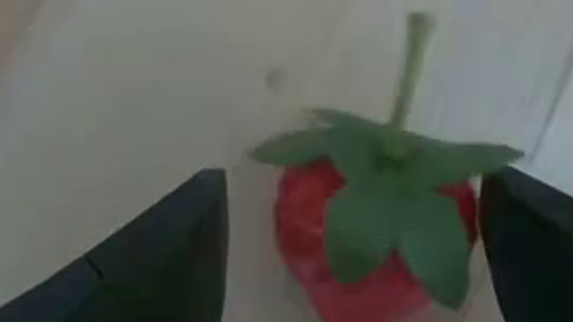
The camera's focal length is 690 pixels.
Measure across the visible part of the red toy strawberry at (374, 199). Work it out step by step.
Actual span ≈ 3.5 cm
Edges: (284, 258), (461, 144)
Apparent span = √((461 − 284)² + (258 − 144)²) = 211 px
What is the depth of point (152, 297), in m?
0.067
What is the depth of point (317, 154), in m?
0.116
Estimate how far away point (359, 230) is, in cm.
10.0
